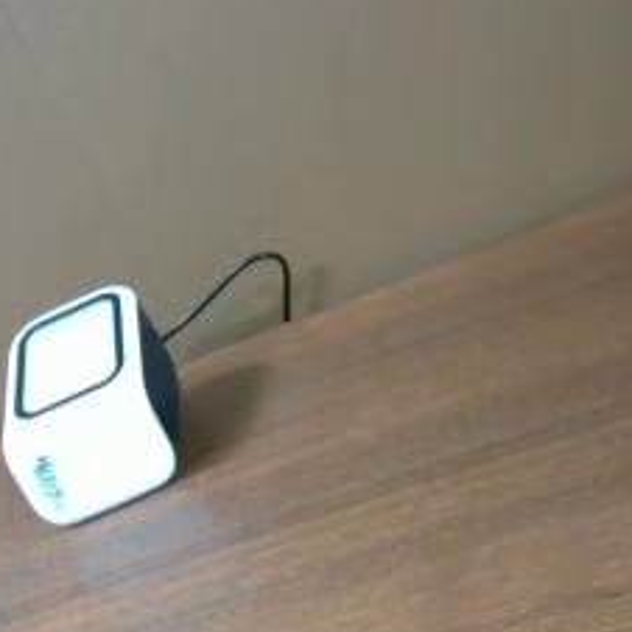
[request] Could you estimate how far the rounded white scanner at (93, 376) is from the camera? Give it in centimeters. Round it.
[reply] approximately 52cm
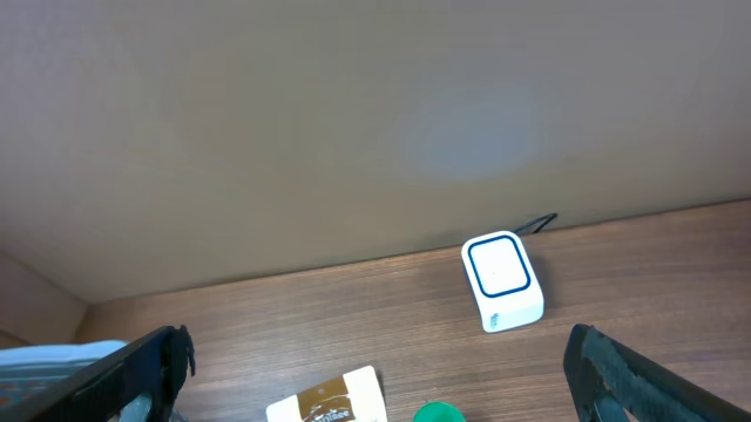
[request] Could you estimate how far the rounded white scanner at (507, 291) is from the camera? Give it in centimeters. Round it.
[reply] approximately 53cm
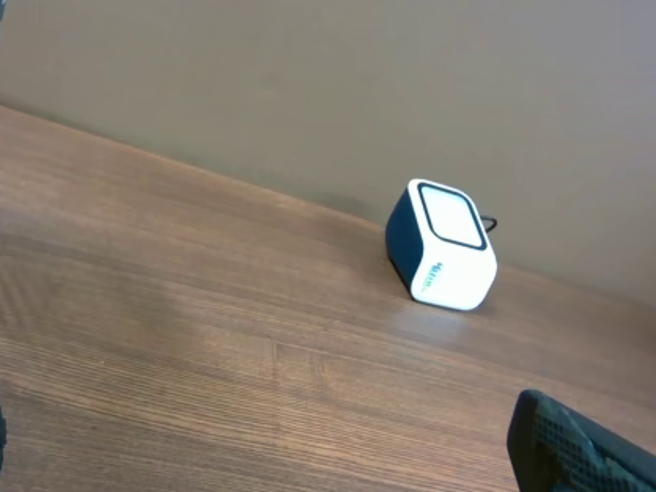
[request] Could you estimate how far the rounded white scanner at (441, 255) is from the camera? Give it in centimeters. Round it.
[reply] approximately 50cm
